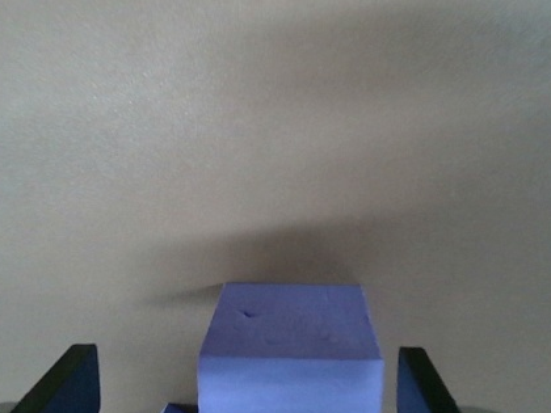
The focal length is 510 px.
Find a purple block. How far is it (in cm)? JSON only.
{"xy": [291, 365], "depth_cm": 16.0}
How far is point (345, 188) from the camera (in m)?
0.210
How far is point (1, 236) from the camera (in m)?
0.220
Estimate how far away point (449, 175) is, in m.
0.207
